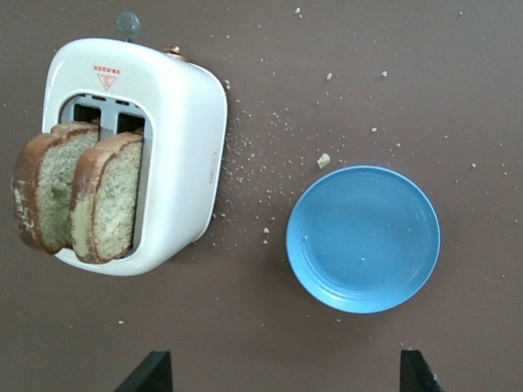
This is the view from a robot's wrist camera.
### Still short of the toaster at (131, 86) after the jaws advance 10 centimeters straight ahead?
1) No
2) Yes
2)

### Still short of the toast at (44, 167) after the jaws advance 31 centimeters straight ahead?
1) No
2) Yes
1)

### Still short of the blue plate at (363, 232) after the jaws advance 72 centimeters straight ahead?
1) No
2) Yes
1)

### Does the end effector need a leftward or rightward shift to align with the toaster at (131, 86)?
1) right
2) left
2)

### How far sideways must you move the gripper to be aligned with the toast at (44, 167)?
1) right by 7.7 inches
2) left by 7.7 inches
2)

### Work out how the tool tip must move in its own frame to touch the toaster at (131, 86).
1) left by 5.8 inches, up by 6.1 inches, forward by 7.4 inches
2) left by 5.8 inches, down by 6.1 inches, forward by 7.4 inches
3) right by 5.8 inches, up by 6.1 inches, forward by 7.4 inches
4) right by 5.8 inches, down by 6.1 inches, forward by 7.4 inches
1)

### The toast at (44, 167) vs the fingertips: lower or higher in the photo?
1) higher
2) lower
1)

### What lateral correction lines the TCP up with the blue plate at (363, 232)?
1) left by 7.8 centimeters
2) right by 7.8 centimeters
2)

